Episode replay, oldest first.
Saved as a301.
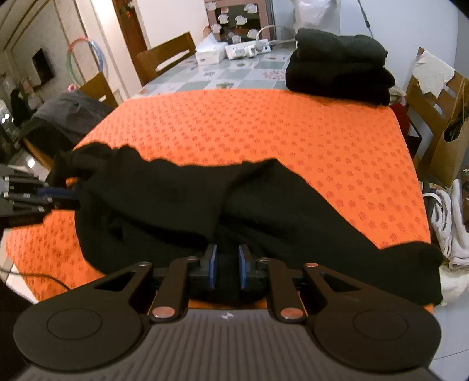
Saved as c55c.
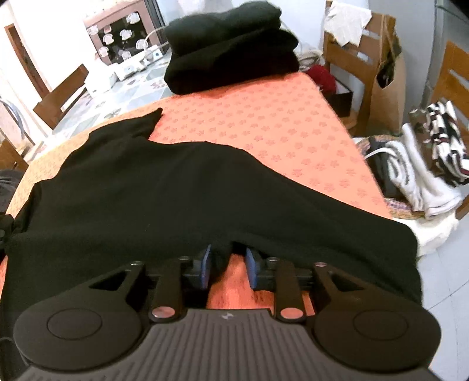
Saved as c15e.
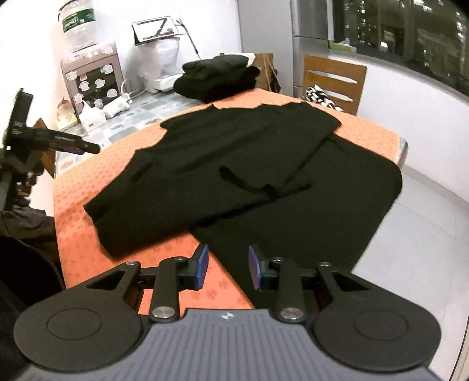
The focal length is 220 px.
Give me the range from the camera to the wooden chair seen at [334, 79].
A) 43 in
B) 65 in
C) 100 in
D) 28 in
A)
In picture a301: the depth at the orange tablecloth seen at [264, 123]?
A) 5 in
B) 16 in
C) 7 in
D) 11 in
B)
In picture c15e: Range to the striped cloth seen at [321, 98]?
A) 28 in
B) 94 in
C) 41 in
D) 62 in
C)
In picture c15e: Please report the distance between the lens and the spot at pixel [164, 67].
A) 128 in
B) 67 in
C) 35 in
C)
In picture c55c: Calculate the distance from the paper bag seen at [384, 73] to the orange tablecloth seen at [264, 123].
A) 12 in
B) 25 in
B)
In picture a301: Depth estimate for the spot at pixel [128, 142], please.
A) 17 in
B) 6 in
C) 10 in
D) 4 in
A)
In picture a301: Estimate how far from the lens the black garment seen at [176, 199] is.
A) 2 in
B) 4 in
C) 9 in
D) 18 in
C)
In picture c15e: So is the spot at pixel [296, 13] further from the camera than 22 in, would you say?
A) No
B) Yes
B)
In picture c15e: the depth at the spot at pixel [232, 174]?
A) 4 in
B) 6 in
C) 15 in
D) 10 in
C)
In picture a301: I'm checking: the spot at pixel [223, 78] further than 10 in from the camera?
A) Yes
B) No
A)
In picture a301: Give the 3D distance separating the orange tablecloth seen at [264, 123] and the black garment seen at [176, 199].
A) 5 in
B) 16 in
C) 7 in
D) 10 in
D)
